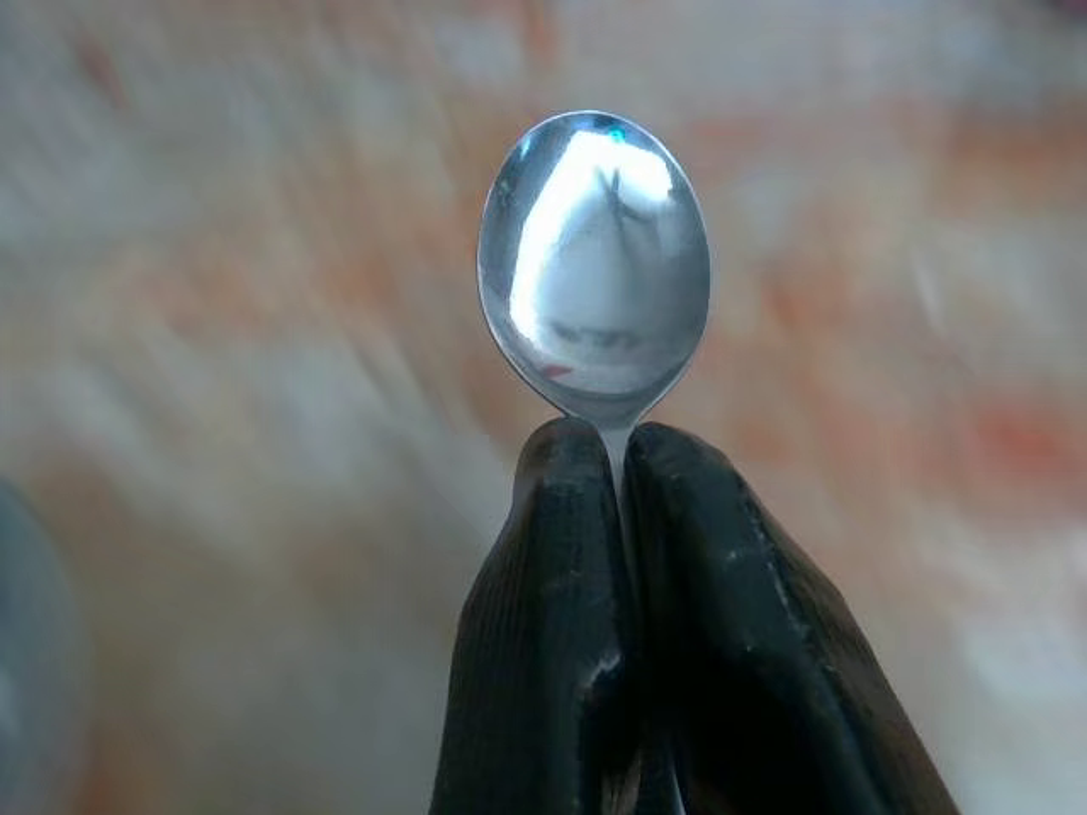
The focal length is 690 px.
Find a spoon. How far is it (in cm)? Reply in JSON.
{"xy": [593, 269], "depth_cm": 12.0}
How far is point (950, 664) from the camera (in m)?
0.137
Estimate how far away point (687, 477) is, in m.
0.074
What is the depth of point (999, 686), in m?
0.134
